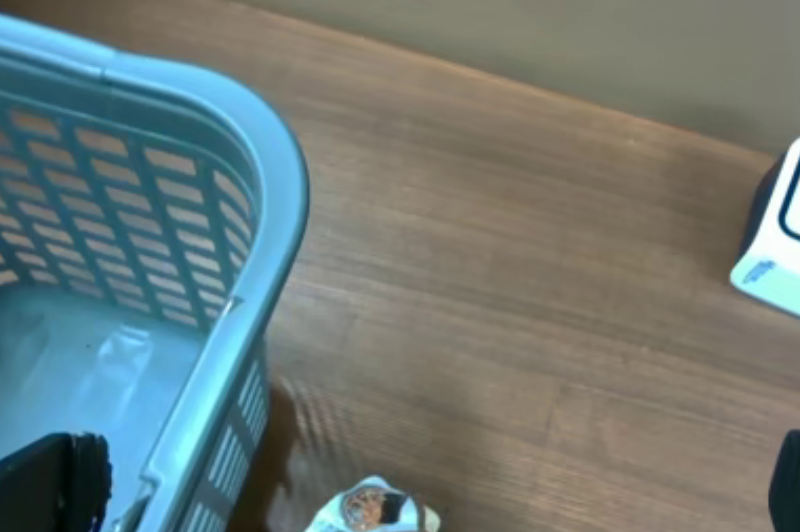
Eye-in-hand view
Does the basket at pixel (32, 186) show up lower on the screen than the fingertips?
no
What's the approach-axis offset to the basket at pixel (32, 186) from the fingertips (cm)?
28.0
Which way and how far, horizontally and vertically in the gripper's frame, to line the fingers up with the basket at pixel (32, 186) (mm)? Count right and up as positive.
[-224, -73]
